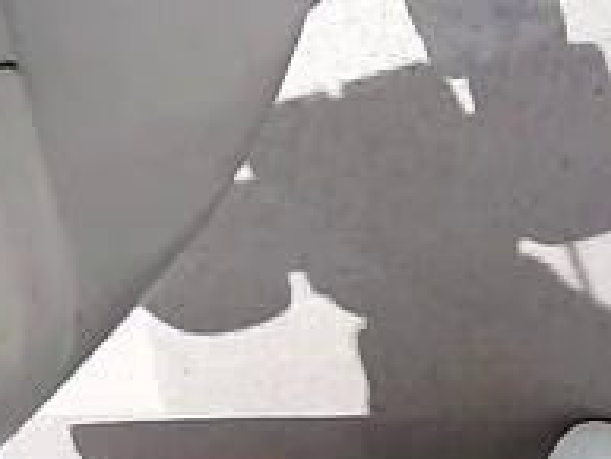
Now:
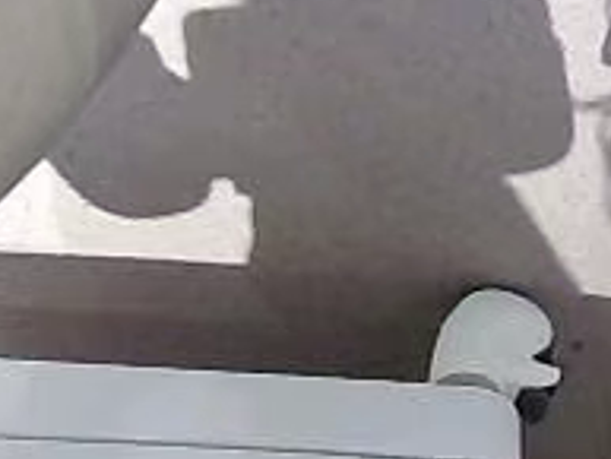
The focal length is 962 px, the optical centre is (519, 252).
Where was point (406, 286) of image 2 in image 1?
[504, 426]
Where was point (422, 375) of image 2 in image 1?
out of view
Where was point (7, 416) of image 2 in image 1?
out of view
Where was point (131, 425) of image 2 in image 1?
out of view
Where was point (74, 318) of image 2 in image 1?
out of view
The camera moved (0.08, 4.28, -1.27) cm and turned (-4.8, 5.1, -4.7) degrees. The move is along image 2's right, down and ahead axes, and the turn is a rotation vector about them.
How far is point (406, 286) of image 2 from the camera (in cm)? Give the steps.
Match in image 1: (504, 426)
Lens distortion: small
With the camera's turn undone = (504, 426) rotated by (4.8, -5.1, 4.7) degrees = (408, 339)
Disparity in y = 339 - 286 = 53 px
Pixels from centre = 339 - 252 = 87 px
Depth = (focal length · move down - pixels from centre · move ahead) / disparity = (962 · 4.28 - 87 · (-1.27)) / 53 = (4117.36 - (-110.49)) / 53 = 4227.85 / 53 = 79.8 cm
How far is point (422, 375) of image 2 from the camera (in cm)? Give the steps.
Match in image 1: out of view, so can't triangulate
Estimated depth ≈ 82.5 cm
